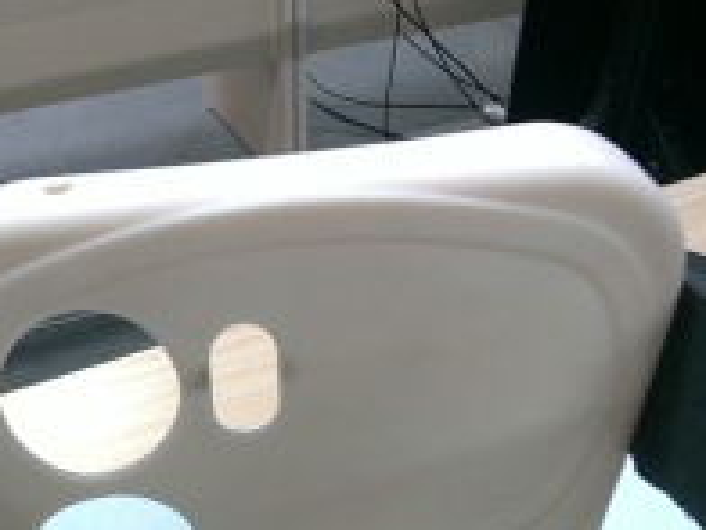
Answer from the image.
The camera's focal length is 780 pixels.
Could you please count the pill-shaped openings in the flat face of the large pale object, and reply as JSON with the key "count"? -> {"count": 1}
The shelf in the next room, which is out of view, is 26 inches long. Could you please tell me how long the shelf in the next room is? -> The shelf in the next room is 26 inches long.
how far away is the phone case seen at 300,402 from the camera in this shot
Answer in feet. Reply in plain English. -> It's about 0.3 feet away.
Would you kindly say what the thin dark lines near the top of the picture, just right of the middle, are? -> They are thin black cables.
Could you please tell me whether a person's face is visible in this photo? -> No, there isn't one.
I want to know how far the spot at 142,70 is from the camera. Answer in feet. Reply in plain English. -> It's 5.1 feet away.
